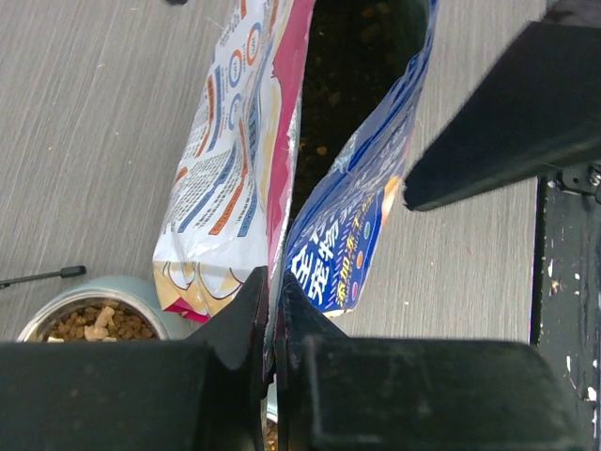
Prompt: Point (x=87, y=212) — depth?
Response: Point (x=87, y=212) sits about 400 mm away.

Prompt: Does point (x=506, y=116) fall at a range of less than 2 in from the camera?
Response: no

